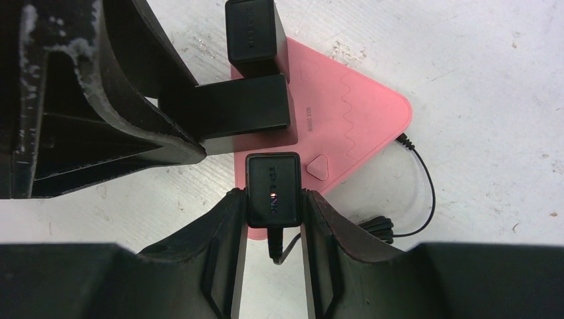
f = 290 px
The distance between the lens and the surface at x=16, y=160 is 3.3 inches.
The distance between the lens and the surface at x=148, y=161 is 5.8 inches.
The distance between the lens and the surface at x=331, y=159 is 7.1 inches.
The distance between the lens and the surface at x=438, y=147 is 8.8 inches.
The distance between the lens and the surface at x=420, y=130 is 8.8 inches.
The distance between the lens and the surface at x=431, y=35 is 8.5 inches.
